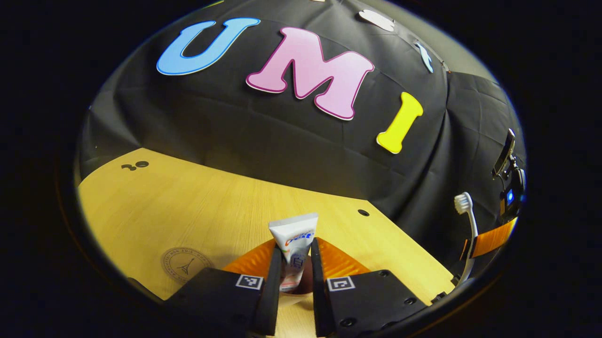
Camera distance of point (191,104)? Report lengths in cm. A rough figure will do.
33
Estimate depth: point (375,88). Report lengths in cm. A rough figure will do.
42
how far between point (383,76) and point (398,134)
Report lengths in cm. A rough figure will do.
28
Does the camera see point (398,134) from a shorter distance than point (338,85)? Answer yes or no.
no
